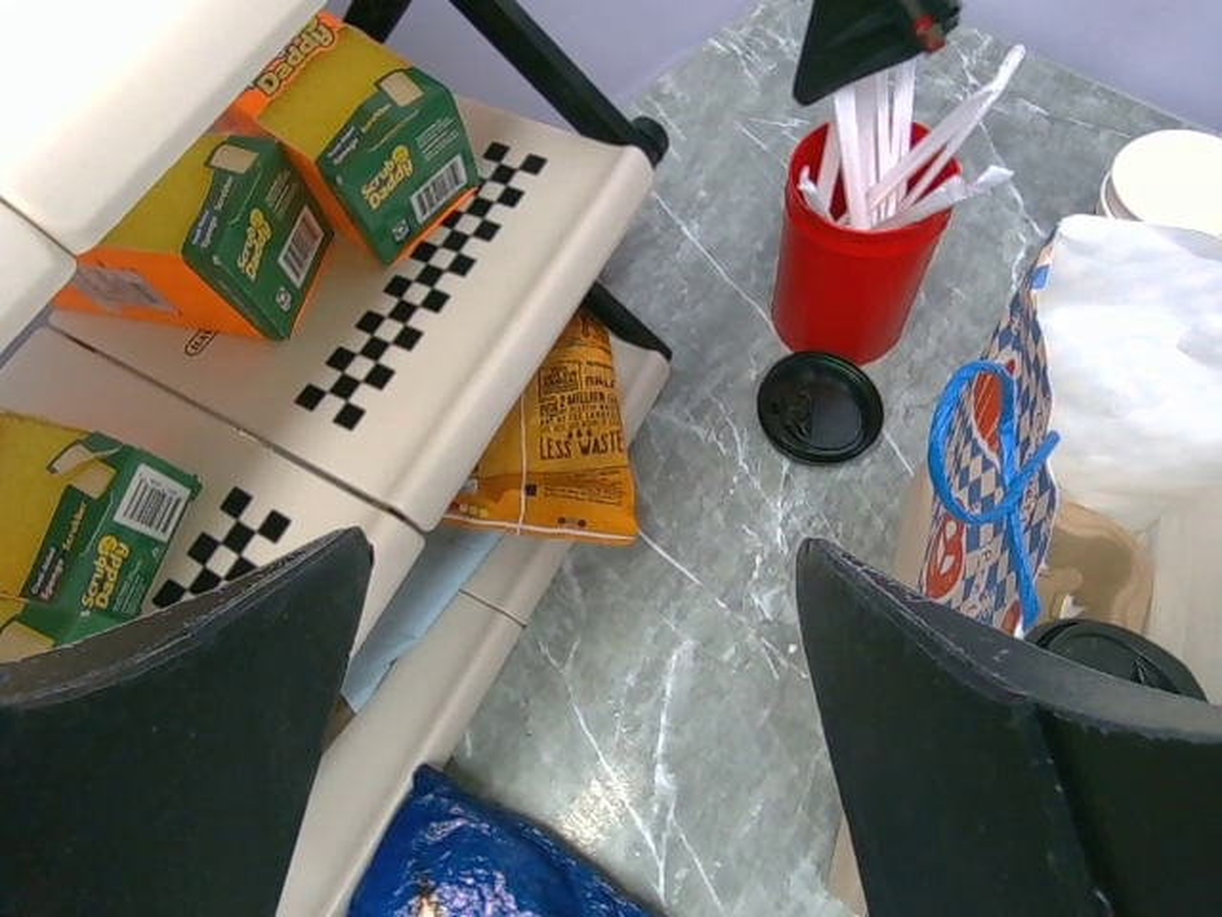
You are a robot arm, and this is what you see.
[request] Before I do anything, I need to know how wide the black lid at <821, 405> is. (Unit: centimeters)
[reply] 9 cm
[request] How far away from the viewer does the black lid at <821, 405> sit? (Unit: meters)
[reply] 0.56 m
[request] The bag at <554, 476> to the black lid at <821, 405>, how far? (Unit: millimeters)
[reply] 208 mm
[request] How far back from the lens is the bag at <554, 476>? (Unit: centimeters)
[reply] 52 cm
